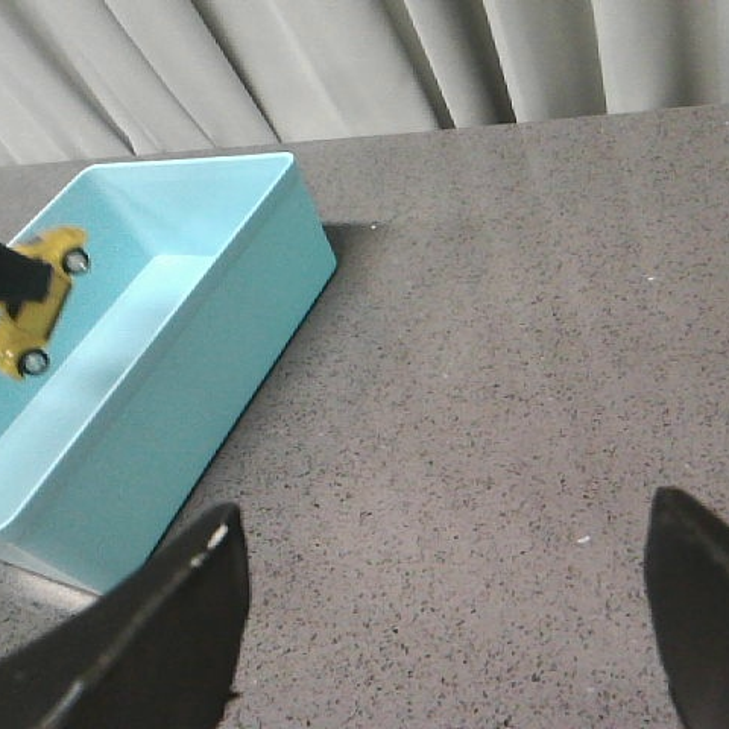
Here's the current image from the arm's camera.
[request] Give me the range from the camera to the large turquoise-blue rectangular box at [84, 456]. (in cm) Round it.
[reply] 41 centimeters
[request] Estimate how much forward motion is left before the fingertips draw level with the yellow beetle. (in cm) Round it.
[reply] 33 centimeters
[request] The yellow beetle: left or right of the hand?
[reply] Left
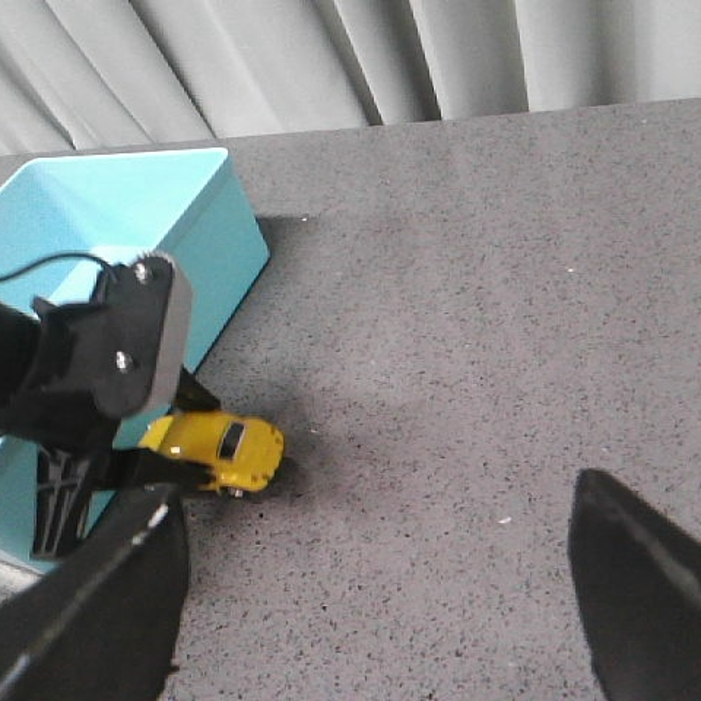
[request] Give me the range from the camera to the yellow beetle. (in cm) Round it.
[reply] 42 centimeters
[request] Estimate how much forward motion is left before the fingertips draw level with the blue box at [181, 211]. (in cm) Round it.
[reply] 41 centimeters
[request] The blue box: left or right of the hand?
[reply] Left
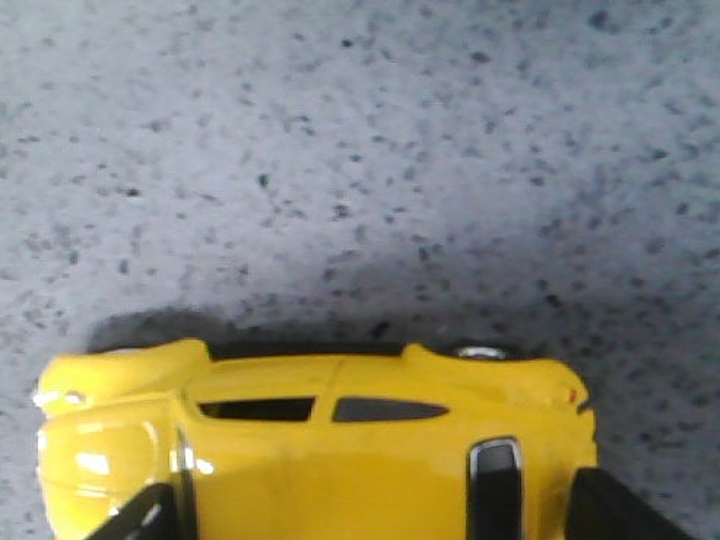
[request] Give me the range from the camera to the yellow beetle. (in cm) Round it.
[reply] 11 centimeters
